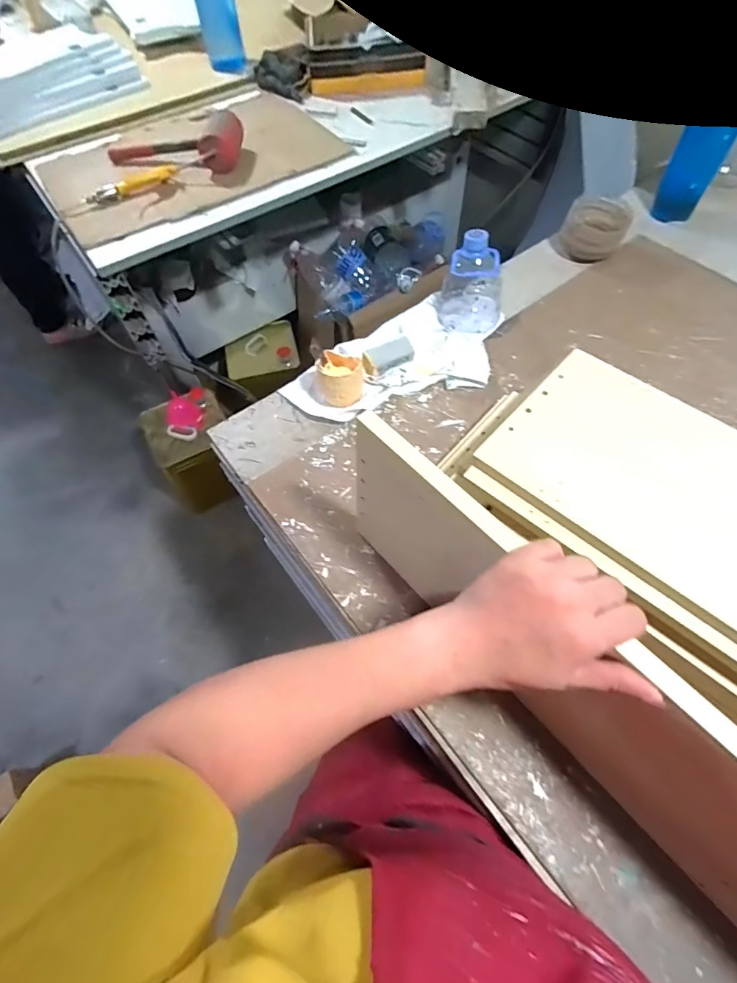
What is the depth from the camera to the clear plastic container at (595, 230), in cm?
76.4
